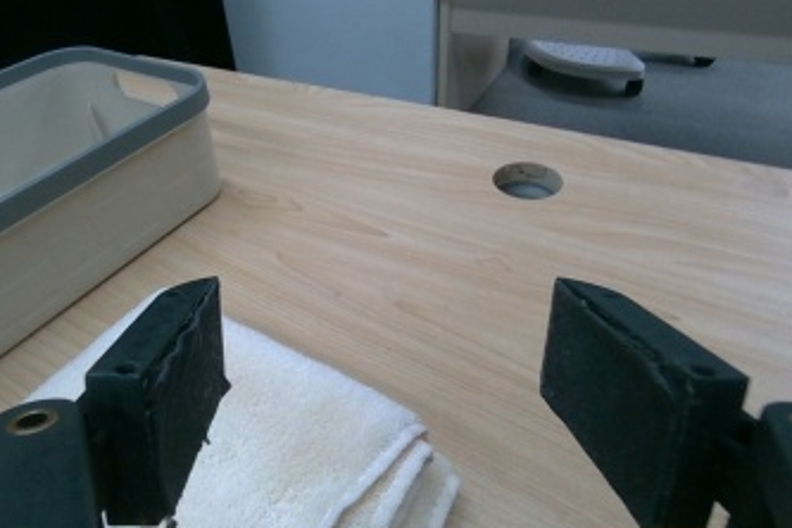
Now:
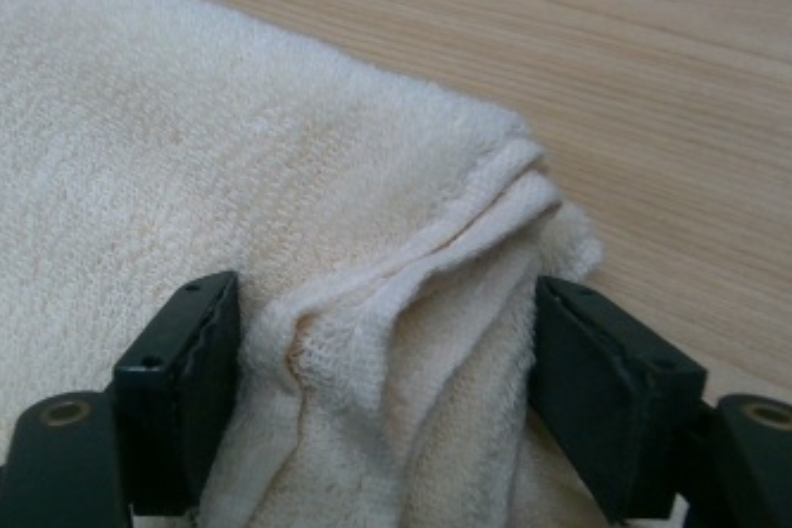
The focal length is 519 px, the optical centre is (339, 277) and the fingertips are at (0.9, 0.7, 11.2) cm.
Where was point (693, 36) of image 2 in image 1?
[515, 360]
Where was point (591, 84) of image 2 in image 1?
[462, 383]
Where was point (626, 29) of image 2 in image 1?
[483, 352]
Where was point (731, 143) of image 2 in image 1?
[528, 425]
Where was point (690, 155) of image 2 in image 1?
[508, 429]
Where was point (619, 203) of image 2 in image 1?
[469, 454]
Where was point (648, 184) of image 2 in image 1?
[485, 444]
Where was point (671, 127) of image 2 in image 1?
[500, 412]
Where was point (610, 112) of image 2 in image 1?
[470, 401]
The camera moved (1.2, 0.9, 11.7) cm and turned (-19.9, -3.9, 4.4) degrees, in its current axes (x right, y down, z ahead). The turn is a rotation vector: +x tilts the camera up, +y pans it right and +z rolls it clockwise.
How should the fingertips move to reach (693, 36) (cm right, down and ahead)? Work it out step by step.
In image 1: (515, 360)
Lens distortion: small
Corrected for the turn = (515, 360) rotated by (19.9, 3.9, -4.4) degrees = (557, 162)
Disparity in x = 557 - 693 = -136 px
Pixels from centre = 557 - 339 = 218 px
Depth = (focal length * move right - pixels from centre * move ahead) / disparity = (519 * 1.2 - 218 * 11.7) / (-136) = (622.8 - 2550.6) / (-136) = -1927.8 / (-136) = 14.2 cm
Right of the camera: about 9.8 cm
Down from the camera: about -6.7 cm
Offset = (right, down, depth) - fingertips = (9.8, -6.7, 14.2) - (0.9, 0.7, 11.2) = (8.9, -7.4, 3.0) cm
Between the fingers? no
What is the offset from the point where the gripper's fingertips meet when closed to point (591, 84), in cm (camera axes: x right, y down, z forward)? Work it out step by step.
In image 1: (462, 383)
Lens distortion: small
Corrected for the turn = (462, 383) rotated by (19.9, 3.9, -4.4) degrees = (500, 190)
Disparity in y = 190 - 84 = 106 px
Pixels from centre = 190 - 277 = -87 px
Depth = (focal length * move down - pixels from centre * move ahead) / disparity = (519 * 0.9 - (-87) * 11.7) / 106 = (467.1 - (-1017.9)) / 106 = 1485 / 106 = 14.0 cm
Right of the camera = (x - centre x) * depth / focal length = (591 - 339) * 14.0 / 519 = 6.8 cm
Down from the camera = (y - centre y) * depth / focal length = (84 - 277) * 14.0 / 519 = -5.2 cm
Offset = (right, down, depth) - fingertips = (6.8, -5.2, 14.0) - (0.9, 0.7, 11.2) = (5.9, -5.9, 2.8) cm
Between the fingers? no
